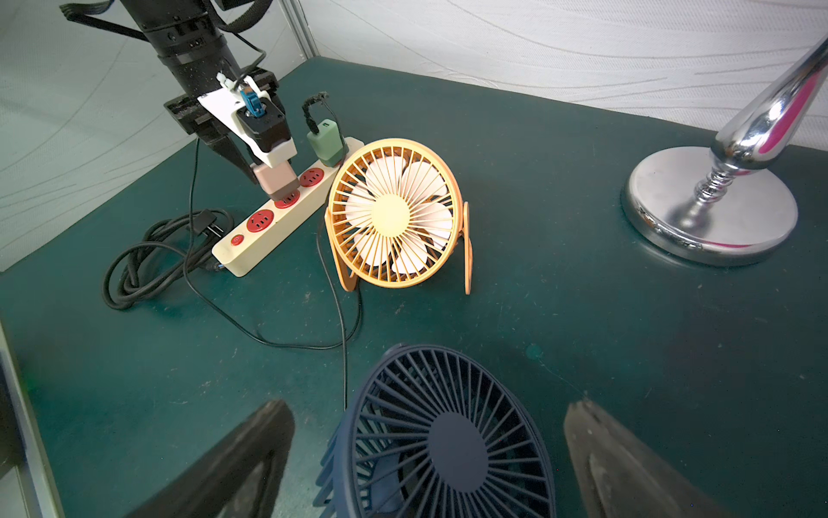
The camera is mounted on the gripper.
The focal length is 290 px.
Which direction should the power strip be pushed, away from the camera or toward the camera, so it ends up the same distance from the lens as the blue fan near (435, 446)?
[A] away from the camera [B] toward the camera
B
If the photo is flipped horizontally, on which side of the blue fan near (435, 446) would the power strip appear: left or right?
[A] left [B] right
B
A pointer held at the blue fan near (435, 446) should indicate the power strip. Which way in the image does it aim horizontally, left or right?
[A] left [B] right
A
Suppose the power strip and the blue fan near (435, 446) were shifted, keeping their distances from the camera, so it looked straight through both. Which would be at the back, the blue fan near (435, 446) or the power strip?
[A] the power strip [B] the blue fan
A
